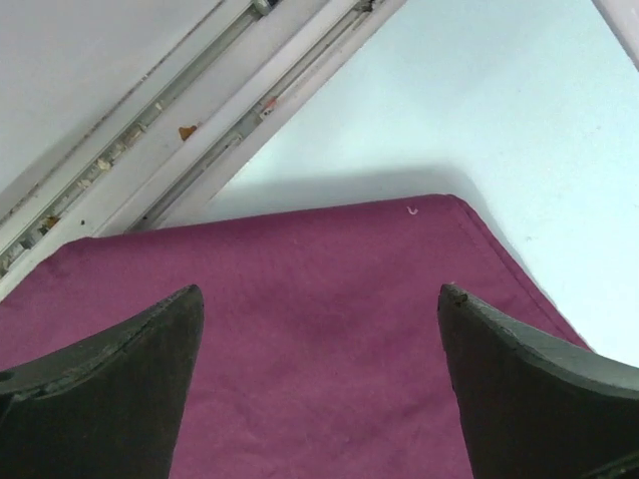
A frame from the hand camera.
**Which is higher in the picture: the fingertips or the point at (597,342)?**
the fingertips

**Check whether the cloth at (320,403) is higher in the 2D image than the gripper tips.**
no

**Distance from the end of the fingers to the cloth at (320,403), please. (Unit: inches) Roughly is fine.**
3 in

